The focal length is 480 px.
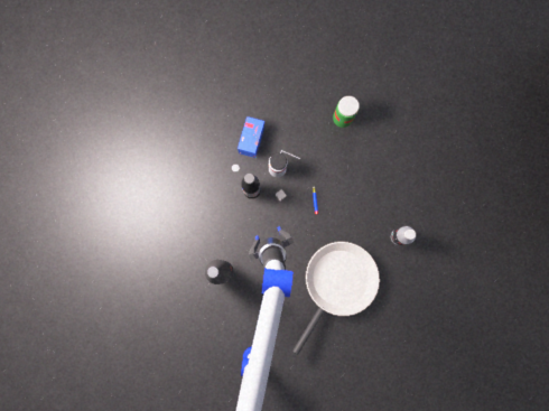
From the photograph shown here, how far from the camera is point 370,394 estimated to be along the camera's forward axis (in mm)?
1608

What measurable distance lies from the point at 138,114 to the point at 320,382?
1128 millimetres

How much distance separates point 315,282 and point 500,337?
2.058 feet

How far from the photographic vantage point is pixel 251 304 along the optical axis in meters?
1.641

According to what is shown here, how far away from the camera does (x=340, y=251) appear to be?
1664 millimetres

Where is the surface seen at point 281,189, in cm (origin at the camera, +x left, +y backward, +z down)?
(-2.5, -166.7, -5.4)

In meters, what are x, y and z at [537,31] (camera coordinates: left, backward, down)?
(-0.950, -1.782, -0.629)

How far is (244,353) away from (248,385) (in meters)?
0.703

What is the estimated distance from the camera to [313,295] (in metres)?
1.612

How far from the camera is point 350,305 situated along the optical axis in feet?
5.377

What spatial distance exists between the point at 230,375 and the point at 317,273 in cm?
44.8

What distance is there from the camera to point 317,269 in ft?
5.431

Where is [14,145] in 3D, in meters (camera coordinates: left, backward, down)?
(0.954, -1.706, -0.221)

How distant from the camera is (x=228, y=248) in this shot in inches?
65.57

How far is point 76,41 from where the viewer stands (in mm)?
1761

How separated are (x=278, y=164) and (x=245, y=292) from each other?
45.4 cm

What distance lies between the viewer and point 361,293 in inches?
64.82

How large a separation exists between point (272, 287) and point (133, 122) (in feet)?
3.306
